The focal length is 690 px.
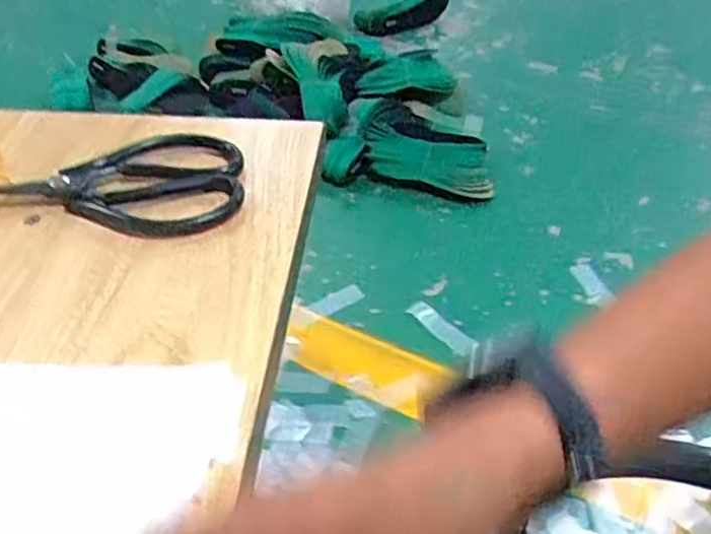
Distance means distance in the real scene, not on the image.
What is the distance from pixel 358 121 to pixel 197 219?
1390mm

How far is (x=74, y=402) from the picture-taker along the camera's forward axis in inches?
13.01

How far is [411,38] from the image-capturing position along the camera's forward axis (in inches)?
85.29

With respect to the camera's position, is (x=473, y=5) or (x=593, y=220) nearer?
(x=593, y=220)

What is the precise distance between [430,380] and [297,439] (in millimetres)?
268

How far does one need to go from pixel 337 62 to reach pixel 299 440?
1081mm

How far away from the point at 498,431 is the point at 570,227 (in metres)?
1.43

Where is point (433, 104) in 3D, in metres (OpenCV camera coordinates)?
(0.213, -0.445, 1.906)

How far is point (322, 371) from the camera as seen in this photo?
136.0 centimetres

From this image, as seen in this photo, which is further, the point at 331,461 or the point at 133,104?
the point at 133,104

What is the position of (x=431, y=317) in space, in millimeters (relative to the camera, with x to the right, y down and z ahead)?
(157, 104, 1441)

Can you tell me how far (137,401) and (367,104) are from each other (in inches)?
62.45

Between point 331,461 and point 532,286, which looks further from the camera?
point 532,286

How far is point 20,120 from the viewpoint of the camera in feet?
1.76

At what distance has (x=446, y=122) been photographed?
195.1 centimetres

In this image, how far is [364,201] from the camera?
1.72 meters

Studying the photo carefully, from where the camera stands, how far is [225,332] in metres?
0.36

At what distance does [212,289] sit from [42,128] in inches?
9.56

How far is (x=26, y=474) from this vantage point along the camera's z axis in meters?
0.31

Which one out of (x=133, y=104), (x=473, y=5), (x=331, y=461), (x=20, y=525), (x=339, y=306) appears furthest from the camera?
(x=473, y=5)

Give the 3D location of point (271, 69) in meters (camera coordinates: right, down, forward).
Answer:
(-0.225, -0.526, 1.841)

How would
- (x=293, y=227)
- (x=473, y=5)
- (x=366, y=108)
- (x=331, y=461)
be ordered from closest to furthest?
(x=293, y=227)
(x=331, y=461)
(x=366, y=108)
(x=473, y=5)

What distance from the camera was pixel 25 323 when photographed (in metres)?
0.38
